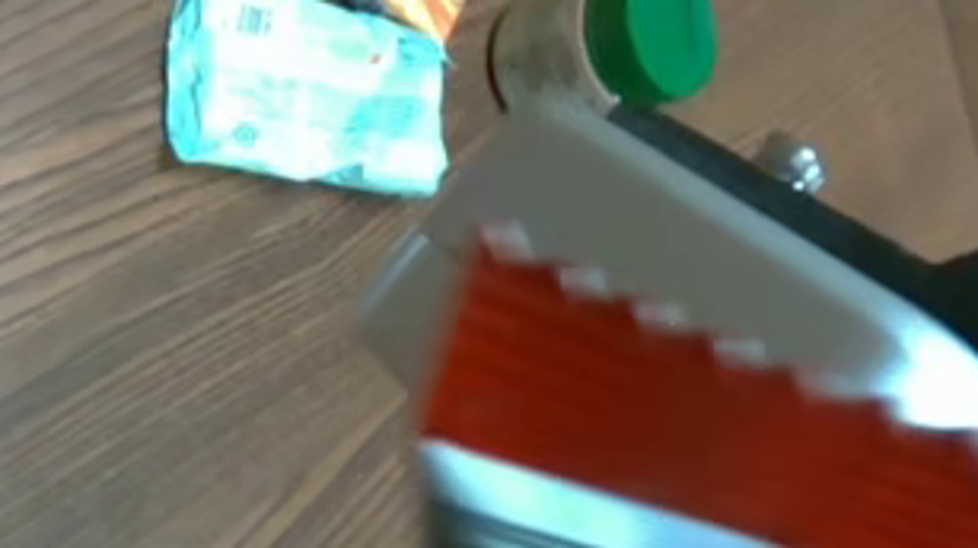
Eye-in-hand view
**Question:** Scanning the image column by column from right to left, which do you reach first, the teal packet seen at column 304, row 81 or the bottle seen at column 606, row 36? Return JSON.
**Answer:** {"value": "the bottle"}

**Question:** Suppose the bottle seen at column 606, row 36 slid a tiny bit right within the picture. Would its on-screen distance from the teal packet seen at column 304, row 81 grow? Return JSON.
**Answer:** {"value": "yes"}

